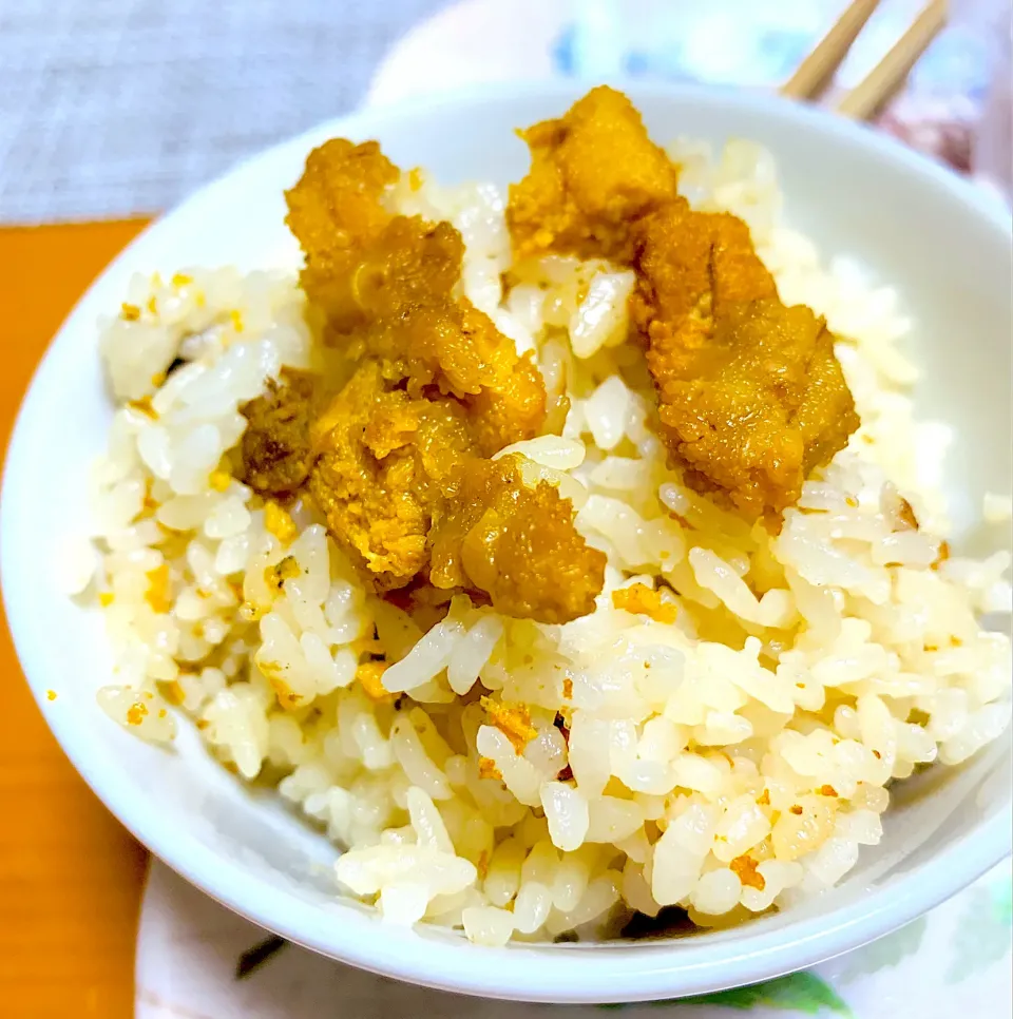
Operator: How wide should I open the fingers to get around the golden brown topping chunk at (419, 408)?
[A] 0.135 m
[B] 0.064 m
[C] 0.030 m
[D] 0.286 m
Robot: C
Operator: Where along the depth axis is the golden brown topping chunk at (419, 408), counting from the camera?
[A] 0.161 m
[B] 0.081 m
Robot: A
Operator: If you measured the golden brown topping chunk at (419, 408) with a tape, what would you get along its longest side?
[A] 0.229 m
[B] 0.109 m
[C] 0.481 m
[D] 0.052 m
Robot: D
